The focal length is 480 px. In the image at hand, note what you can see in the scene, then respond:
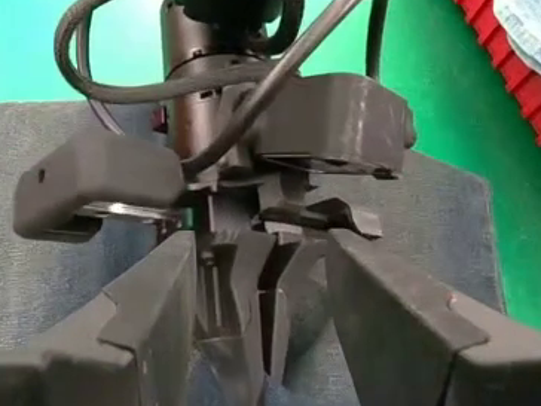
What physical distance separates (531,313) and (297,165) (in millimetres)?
308

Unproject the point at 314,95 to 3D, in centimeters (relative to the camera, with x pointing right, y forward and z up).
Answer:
(1.6, 17.9, 3.9)

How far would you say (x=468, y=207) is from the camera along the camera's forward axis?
44.6 cm

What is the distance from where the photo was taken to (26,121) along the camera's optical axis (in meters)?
0.337

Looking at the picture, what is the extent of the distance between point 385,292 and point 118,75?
38.2cm

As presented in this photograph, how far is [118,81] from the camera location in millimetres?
404

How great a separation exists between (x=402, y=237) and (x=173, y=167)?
284 millimetres

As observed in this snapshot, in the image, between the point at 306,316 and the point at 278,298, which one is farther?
the point at 306,316

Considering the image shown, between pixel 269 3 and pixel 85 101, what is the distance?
0.671 ft

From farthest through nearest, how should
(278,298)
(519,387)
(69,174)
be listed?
(278,298)
(69,174)
(519,387)

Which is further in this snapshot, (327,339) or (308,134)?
(327,339)

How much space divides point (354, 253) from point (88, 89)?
157 mm

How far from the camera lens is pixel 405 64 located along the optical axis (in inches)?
20.36

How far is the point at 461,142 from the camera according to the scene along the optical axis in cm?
48.5

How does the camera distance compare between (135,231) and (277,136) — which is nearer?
(277,136)

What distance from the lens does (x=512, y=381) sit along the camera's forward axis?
53 mm

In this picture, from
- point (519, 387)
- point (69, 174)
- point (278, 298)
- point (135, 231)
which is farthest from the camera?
point (135, 231)

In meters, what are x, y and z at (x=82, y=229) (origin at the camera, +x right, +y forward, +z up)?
(-0.067, 0.167, -0.010)

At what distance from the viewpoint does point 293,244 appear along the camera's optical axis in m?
0.229

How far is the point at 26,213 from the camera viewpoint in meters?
0.153

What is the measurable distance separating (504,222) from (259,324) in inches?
12.87

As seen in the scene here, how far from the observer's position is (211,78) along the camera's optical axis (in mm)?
187

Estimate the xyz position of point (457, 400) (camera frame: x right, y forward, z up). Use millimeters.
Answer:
(23, 63, -24)
